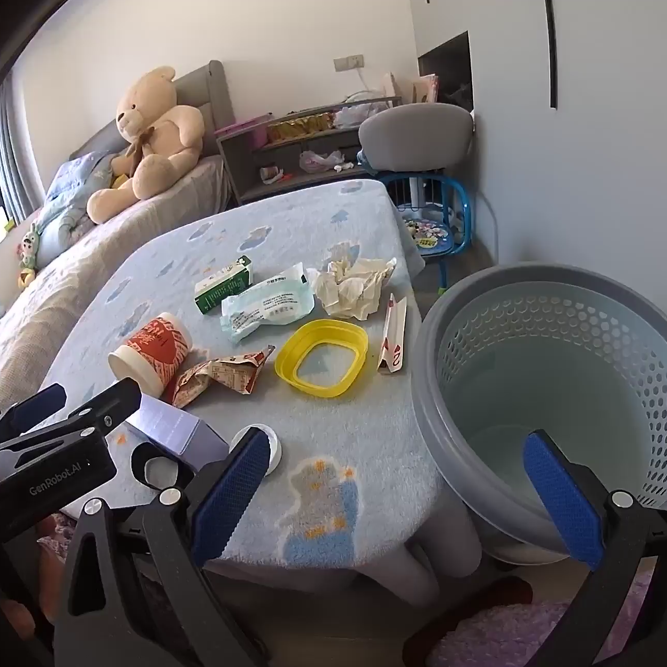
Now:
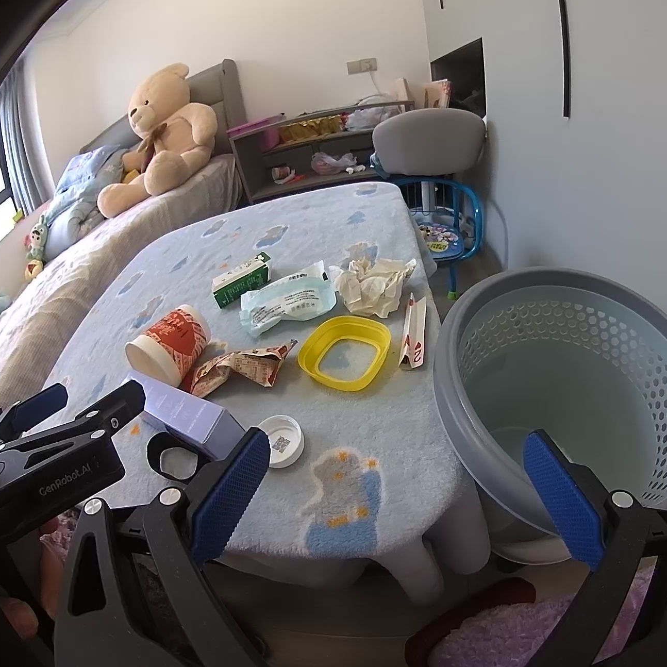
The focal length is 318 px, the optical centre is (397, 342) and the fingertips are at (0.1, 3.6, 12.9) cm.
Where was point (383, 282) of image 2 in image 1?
[361, 283]
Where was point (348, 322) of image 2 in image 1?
[325, 326]
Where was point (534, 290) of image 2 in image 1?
[520, 286]
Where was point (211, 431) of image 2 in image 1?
[188, 442]
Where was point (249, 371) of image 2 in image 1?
[227, 379]
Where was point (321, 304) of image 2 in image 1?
[300, 307]
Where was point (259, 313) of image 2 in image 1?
[239, 319]
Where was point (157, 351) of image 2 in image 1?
[138, 361]
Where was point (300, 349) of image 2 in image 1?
[278, 355]
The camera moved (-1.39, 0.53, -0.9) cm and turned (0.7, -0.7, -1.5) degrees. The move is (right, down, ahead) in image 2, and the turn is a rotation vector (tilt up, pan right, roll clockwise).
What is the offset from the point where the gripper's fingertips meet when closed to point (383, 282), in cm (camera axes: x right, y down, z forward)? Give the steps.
In image 1: (361, 283)
Lens distortion: small
Without the rotation = (361, 283) rotated by (-0.7, 0.7, 1.5) degrees = (367, 286)
Disparity in x = 367 - 383 = -16 px
Pixels from centre = 367 - 397 = -30 px
Depth = (focal length · move right - pixels from centre · move ahead) / disparity = (318 · (-1.39) - (-30) · (-0.9)) / (-16) = (-442.02 - 27) / (-16) = -469.02 / (-16) = 29.3 cm
Right of the camera = (x - centre x) · depth / focal length = (383 - 397) · 29.3 / 318 = -1.3 cm
Down from the camera = (y - centre y) · depth / focal length = (282 - 342) · 29.3 / 318 = -5.5 cm
From the fingertips = (right, down, depth) - fingertips = (-1.3, -5.5, 29.3) - (0.1, 3.6, 12.9) = (-1.4, -9.1, 16.4) cm
Would closing now pinch that exact spot? no
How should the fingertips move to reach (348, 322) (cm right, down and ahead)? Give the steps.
In image 1: (325, 326)
Lens distortion: small
Without the rotation = (325, 326) rotated by (-0.7, 0.7, 1.5) degrees = (330, 328)
Disparity in x = 330 - 348 = -18 px
Pixels from centre = 330 - 397 = -67 px
Depth = (focal length · move right - pixels from centre · move ahead) / disparity = (318 · (-1.39) - (-67) · (-0.9)) / (-18) = (-442.02 - 60.3) / (-18) = -502.32 / (-18) = 27.9 cm
Right of the camera = (x - centre x) · depth / focal length = (348 - 397) · 27.9 / 318 = -4.3 cm
Down from the camera = (y - centre y) · depth / focal length = (322 - 342) · 27.9 / 318 = -1.8 cm
From the fingertips = (right, down, depth) - fingertips = (-4.3, -1.8, 27.9) - (0.1, 3.6, 12.9) = (-4.4, -5.4, 15.0) cm
Would closing now pinch that exact spot? no
